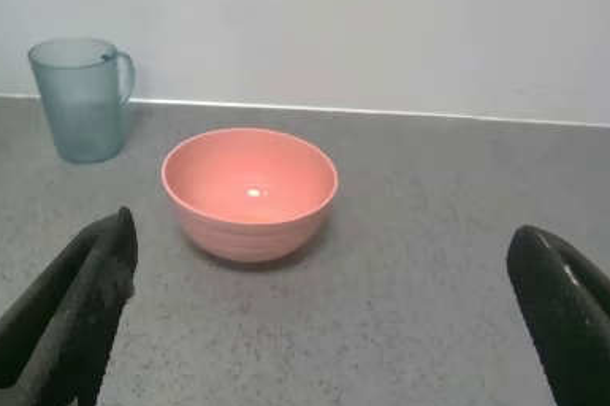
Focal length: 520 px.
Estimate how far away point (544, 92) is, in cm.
70.1
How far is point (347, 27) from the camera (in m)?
0.638
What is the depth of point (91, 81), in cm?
50.1
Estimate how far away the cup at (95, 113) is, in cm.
55.4
